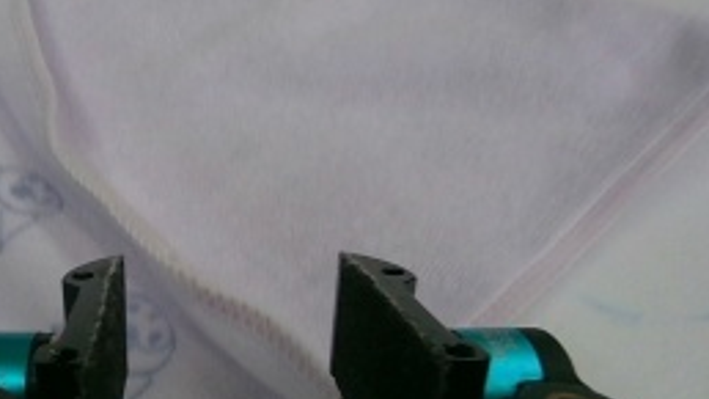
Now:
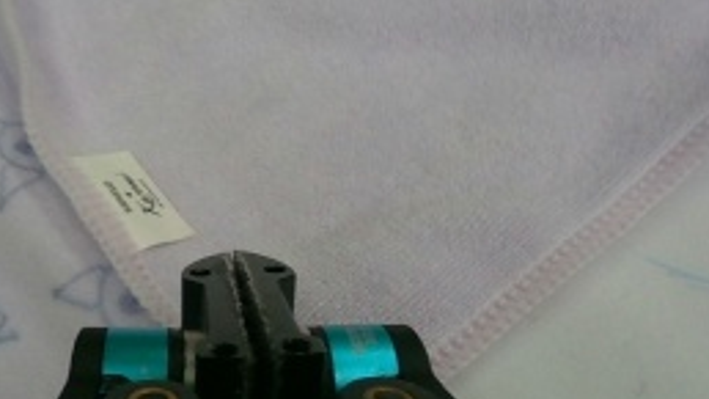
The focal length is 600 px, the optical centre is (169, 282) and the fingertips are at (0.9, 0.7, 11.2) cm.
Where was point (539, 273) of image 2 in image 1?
[493, 312]
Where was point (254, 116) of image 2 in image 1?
[234, 164]
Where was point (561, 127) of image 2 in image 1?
[507, 176]
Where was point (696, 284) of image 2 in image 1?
[618, 318]
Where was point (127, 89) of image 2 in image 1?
[117, 137]
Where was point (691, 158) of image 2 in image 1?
[616, 206]
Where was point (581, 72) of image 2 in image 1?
[521, 127]
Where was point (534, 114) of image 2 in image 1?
[483, 164]
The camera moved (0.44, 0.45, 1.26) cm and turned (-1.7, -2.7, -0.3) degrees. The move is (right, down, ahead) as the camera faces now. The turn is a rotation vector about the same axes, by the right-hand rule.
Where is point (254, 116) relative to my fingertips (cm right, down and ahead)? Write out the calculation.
In image 1: (234, 164)
Lens distortion: small
Without the rotation = (234, 164) rotated by (1.7, 2.7, 0.3) degrees = (264, 145)
Shift in y = 145 - 116 = 29 px
Pixels from centre = 145 - 282 = -137 px
Depth = (focal length · move down - pixels from centre · move ahead) / shift = (600 · 0.45 - (-137) · 1.26) / 29 = (270 - (-172.62)) / 29 = 442.62 / 29 = 15.3 cm
Right of the camera = (x - centre x) · depth / focal length = (254 - 169) · 15.3 / 600 = 2.2 cm
Down from the camera = (y - centre y) · depth / focal length = (116 - 282) · 15.3 / 600 = -4.2 cm
From the fingertips = (right, down, depth) - fingertips = (2.2, -4.2, 15.3) - (0.9, 0.7, 11.2) = (1.3, -4.9, 4.1) cm
Would closing now pinch that exact spot? no
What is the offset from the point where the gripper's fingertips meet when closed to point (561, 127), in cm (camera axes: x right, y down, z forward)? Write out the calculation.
In image 1: (507, 176)
Lens distortion: small
Without the rotation = (507, 176) rotated by (1.7, 2.7, 0.3) degrees = (548, 156)
Shift in y = 156 - 127 = 29 px
Pixels from centre = 156 - 282 = -126 px
Depth = (focal length · move down - pixels from centre · move ahead) / shift = (600 · 0.45 - (-126) · 1.26) / 29 = (270 - (-158.76)) / 29 = 428.76 / 29 = 14.8 cm
Right of the camera ≈ 9.8 cm
Down from the camera ≈ -3.9 cm
From the fingertips = (right, down, depth) - fingertips = (9.8, -3.9, 14.8) - (0.9, 0.7, 11.2) = (8.9, -4.6, 3.6) cm
Would closing now pinch that exact spot? no
